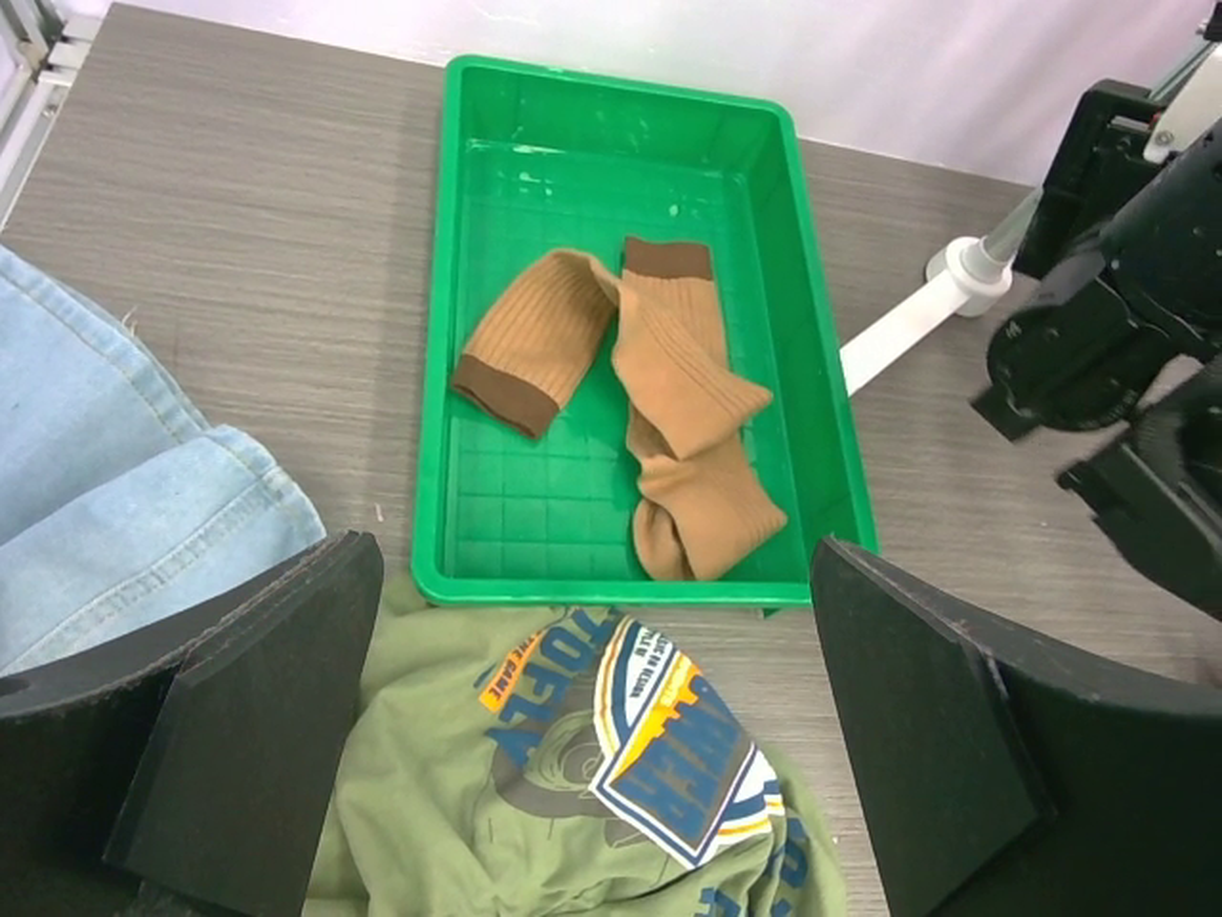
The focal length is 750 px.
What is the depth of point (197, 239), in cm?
46.6
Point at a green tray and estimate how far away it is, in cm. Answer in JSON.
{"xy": [558, 157], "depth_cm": 55.6}
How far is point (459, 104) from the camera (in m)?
0.479
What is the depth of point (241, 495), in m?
0.369
